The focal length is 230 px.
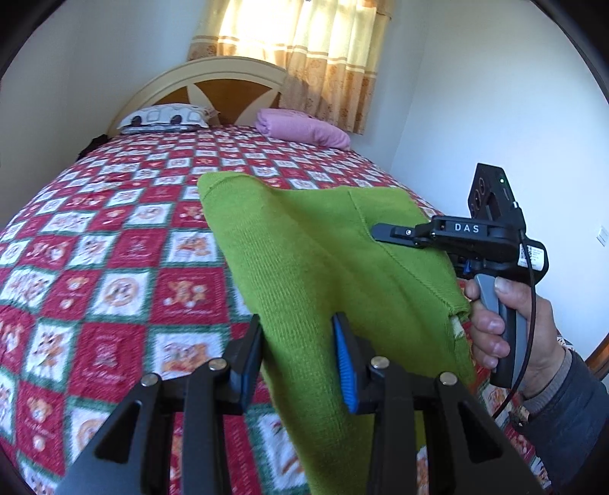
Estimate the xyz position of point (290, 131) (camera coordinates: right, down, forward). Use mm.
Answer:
(-35, -715, 1166)

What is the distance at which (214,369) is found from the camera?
70 mm

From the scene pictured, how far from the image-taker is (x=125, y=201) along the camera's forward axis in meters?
0.39

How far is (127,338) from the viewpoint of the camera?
19.1 cm

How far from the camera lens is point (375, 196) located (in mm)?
241

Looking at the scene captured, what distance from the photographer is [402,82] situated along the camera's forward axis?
61.83 inches

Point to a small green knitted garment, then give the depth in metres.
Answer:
(323, 259), 0.145 metres

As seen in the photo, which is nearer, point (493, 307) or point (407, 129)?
point (493, 307)

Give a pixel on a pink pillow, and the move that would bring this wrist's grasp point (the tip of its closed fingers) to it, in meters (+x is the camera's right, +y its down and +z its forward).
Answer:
[300, 127], offset (0.021, -0.785, 1.048)

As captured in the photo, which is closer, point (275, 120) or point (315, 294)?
point (315, 294)

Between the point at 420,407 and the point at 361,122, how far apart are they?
2086 millimetres

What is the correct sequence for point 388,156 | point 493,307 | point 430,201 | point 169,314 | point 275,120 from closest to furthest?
point 493,307, point 169,314, point 275,120, point 430,201, point 388,156

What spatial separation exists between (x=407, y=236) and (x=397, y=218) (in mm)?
40

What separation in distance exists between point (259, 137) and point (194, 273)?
1.11 metres

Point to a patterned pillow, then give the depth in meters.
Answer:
[163, 116], 1.005 meters

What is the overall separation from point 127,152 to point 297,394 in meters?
1.04

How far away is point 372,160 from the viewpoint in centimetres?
202.4

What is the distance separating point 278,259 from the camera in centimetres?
13.1

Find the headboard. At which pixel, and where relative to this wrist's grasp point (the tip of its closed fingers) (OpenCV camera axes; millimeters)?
(213, 83), offset (-588, -1264, 1081)

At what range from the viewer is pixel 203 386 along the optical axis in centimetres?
6.1

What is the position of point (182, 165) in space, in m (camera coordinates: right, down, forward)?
(-0.361, -0.293, 0.624)
